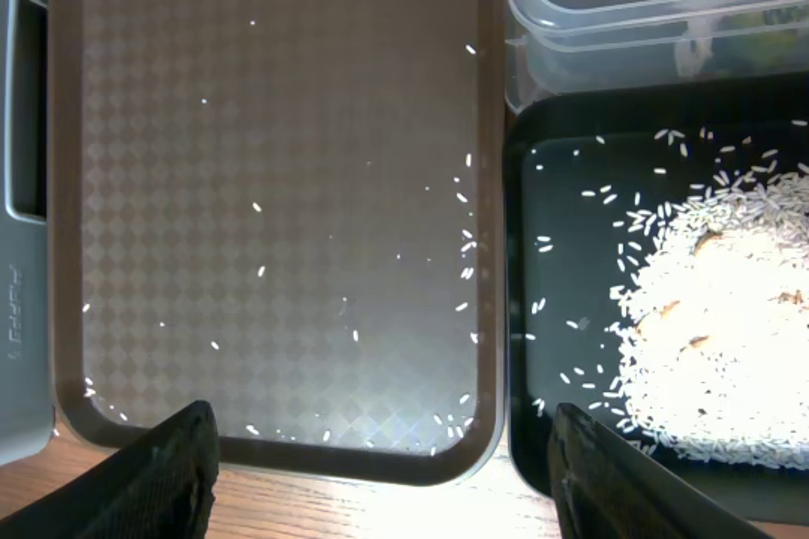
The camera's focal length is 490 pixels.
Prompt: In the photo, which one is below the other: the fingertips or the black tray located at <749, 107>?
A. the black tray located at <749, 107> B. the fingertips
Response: B. the fingertips

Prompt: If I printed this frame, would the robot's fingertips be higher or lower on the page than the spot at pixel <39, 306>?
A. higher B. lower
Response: B. lower

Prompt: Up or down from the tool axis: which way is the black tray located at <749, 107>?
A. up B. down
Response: A. up

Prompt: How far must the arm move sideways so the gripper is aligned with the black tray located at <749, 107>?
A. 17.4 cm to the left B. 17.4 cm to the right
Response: B. 17.4 cm to the right

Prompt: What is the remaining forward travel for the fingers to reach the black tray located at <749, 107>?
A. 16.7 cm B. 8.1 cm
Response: A. 16.7 cm

